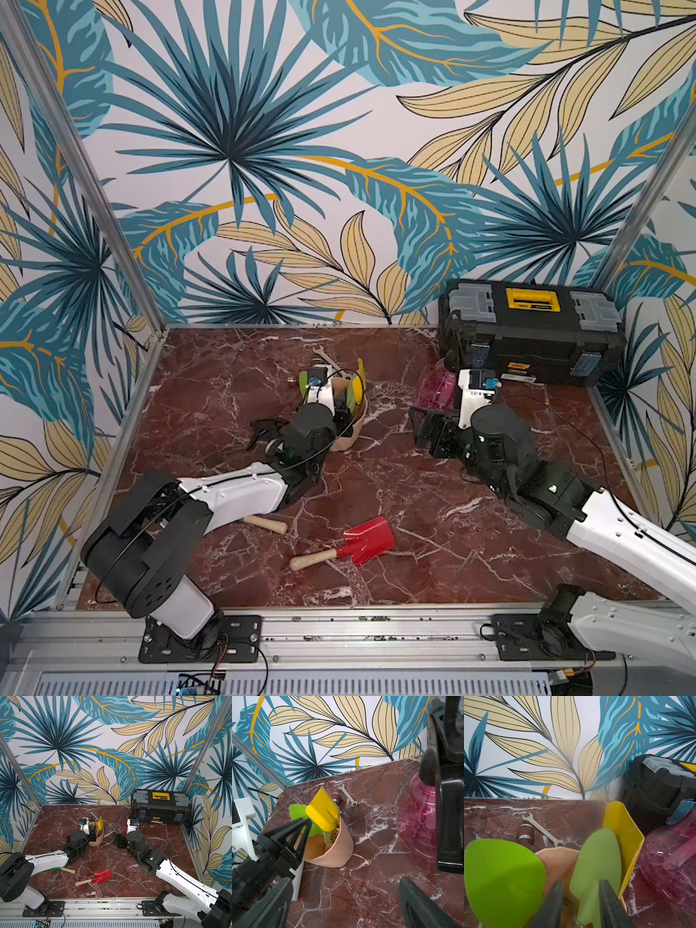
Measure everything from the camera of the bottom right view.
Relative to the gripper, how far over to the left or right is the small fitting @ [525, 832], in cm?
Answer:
About 12.2 cm to the left.
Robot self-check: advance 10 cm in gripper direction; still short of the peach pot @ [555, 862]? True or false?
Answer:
False
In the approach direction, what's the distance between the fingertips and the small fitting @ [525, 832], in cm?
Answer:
17.7 cm.
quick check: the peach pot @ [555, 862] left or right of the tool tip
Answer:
Left.
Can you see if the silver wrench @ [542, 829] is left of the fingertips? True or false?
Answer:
True
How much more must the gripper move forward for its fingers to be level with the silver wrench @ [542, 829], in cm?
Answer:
22.3 cm along the approach axis.
